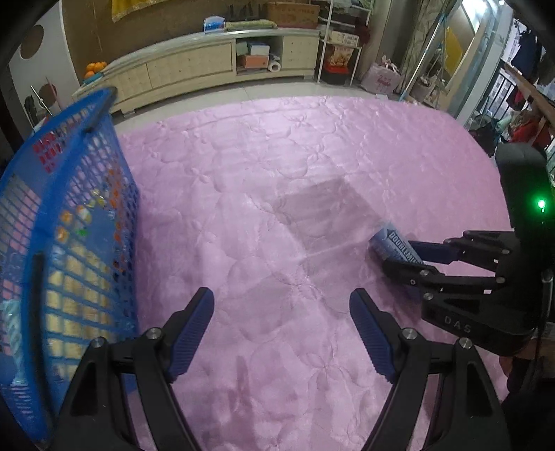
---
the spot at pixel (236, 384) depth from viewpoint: 126mm
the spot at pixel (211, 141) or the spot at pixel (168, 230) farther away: the spot at pixel (211, 141)
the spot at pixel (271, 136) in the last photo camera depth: 265mm
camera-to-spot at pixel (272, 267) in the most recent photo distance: 177mm
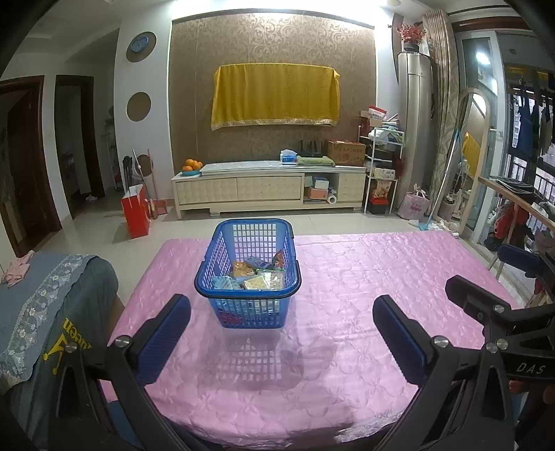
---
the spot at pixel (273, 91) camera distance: 1607mm
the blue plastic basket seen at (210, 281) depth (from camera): 381mm
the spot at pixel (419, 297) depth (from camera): 429mm
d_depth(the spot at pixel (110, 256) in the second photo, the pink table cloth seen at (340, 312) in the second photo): 846mm
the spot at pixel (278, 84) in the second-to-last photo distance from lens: 1234mm
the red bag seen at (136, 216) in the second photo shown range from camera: 1429mm
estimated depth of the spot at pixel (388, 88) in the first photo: 1239mm
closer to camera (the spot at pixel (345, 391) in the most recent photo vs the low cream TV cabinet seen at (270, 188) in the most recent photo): the spot at pixel (345, 391) in the most recent photo
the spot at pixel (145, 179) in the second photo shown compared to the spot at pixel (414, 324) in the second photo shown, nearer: the spot at pixel (414, 324) in the second photo shown
